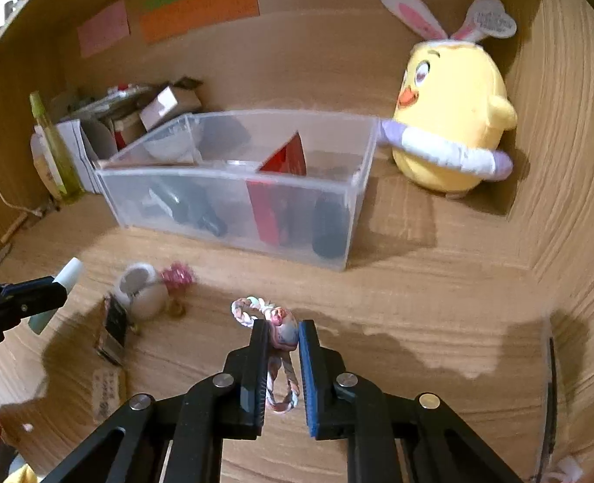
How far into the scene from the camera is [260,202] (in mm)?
177

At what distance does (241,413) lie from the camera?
6.4 cm

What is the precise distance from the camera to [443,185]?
0.243m

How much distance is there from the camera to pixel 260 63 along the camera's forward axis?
33.4 cm

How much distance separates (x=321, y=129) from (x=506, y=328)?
0.875 ft

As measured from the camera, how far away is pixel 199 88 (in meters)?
0.371

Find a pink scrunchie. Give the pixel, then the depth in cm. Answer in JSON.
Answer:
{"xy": [176, 276], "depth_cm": 19.4}

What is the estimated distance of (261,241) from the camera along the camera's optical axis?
0.207 meters

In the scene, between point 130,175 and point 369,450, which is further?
point 130,175

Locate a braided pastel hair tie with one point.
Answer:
[280,334]

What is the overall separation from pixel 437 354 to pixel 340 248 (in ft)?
0.320

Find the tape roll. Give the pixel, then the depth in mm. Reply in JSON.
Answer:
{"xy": [141, 291], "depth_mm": 160}

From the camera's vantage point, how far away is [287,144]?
9.19 inches

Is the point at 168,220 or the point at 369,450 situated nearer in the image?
the point at 369,450

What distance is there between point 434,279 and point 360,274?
6.0 cm

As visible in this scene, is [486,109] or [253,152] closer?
[486,109]

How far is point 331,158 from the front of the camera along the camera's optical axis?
0.308 meters

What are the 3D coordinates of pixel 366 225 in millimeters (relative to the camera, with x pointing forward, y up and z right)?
(240, 15, 64)

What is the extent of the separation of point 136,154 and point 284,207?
21.1 cm

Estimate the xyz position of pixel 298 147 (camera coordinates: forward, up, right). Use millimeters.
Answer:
(258, 95, 2)
